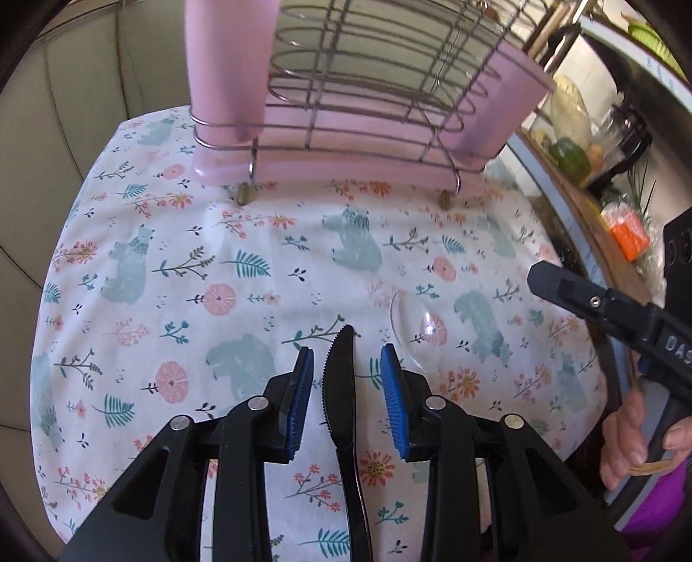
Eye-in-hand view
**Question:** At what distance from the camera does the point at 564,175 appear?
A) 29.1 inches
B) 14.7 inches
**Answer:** B)

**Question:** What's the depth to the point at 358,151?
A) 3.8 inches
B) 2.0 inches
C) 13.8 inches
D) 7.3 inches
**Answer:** D)

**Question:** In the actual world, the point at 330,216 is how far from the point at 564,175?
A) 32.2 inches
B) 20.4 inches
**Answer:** B)

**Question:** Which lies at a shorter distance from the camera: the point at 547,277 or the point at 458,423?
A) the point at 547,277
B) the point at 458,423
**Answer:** B)

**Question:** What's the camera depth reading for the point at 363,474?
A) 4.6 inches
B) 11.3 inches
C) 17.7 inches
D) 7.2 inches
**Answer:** A)

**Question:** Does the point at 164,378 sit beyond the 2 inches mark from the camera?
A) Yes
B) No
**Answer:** A)

